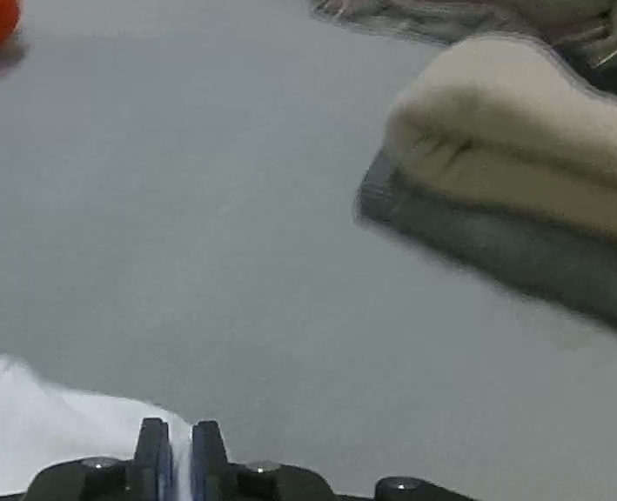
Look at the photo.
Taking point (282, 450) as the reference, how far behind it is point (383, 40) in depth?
About 23.5 in.
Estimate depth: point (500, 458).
About 8.3 in.
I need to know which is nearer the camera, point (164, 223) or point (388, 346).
Point (388, 346).
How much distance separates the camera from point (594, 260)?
About 11.5 in.
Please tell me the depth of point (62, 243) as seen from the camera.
About 11.0 in.
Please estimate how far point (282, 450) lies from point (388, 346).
About 2.9 in.
